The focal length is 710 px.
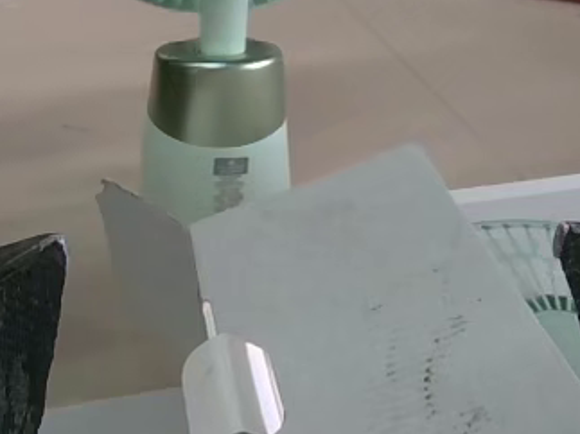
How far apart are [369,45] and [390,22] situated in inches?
1.76

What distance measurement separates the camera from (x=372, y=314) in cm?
19.0

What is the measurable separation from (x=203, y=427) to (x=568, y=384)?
8.5cm

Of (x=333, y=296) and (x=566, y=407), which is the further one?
(x=333, y=296)

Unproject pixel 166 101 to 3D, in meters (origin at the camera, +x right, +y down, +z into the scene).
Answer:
(-0.053, -0.049, 0.296)

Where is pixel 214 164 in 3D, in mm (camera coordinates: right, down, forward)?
(-33, -23, 304)

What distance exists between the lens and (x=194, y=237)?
0.752 ft

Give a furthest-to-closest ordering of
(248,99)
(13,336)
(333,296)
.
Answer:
(248,99), (333,296), (13,336)

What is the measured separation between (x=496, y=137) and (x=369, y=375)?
0.280m

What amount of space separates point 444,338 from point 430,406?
19 mm

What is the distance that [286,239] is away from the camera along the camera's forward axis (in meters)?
0.219

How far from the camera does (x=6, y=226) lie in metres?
0.358

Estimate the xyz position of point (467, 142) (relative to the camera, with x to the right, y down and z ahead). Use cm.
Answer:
(10.4, -4.4, 41.9)

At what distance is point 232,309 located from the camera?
0.203 metres

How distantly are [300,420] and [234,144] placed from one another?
155 mm

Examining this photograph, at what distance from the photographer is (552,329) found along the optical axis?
0.201m

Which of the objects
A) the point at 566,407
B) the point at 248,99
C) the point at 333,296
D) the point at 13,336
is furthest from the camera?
the point at 248,99

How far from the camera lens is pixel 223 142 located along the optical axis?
299 mm

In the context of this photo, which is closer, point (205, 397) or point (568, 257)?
point (568, 257)

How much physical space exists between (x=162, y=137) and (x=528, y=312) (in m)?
0.181

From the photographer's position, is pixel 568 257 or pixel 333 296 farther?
pixel 333 296

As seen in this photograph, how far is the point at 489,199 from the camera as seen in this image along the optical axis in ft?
0.812

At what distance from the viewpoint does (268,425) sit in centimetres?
17.1
